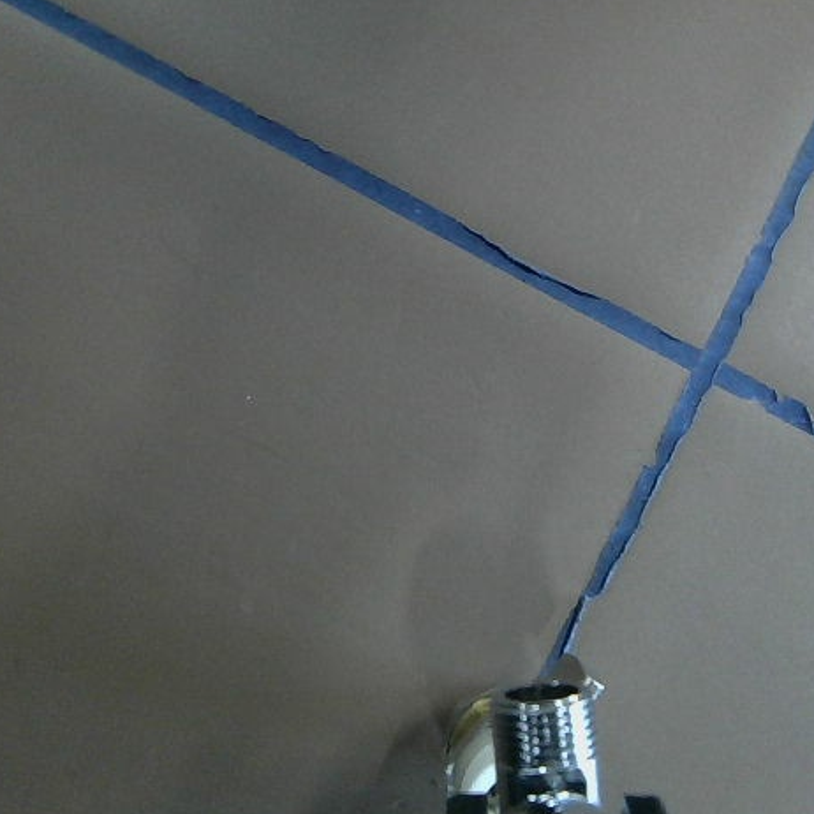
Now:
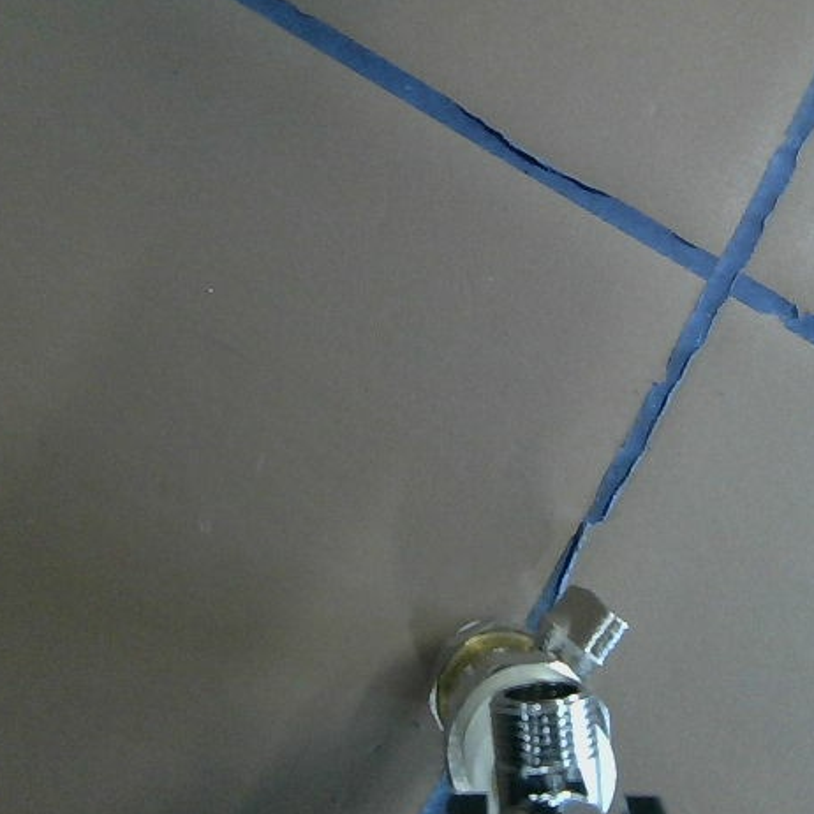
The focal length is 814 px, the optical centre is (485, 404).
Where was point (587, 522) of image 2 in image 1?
[586, 595]
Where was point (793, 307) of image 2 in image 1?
[772, 392]
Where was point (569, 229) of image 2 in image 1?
[564, 329]
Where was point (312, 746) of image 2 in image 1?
[342, 802]
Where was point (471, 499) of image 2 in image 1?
[480, 576]
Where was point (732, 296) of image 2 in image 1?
[715, 385]
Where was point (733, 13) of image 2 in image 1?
[709, 126]
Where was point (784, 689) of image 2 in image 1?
[774, 748]
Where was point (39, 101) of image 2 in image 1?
[101, 238]
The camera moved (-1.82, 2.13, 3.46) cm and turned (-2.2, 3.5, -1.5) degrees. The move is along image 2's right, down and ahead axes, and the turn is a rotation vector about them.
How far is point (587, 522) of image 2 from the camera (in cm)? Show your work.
In image 1: (586, 595)
Lens distortion: small
Corrected for the turn = (586, 595) rotated by (2.2, -3.5, 1.5) degrees = (531, 563)
Shift in x = 531 - 587 = -56 px
Pixels from centre = 531 - 485 = 46 px
Depth = (focal length * move right - pixels from centre * move ahead) / shift = (814 * (-1.82) - 46 * 3.46) / (-56) = (-1481.48 - 159.16) / (-56) = -1640.64 / (-56) = 29.3 cm
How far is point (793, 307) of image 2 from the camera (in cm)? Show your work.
In image 1: (772, 392)
Lens distortion: small
Corrected for the turn = (772, 392) rotated by (2.2, -3.5, 1.5) degrees = (718, 368)
Shift in x = 718 - 793 = -75 px
Pixels from centre = 718 - 485 = 233 px
Depth = (focal length * move right - pixels from centre * move ahead) / shift = (814 * (-1.82) - 233 * 3.46) / (-75) = (-1481.48 - 806.18) / (-75) = -2287.66 / (-75) = 30.5 cm
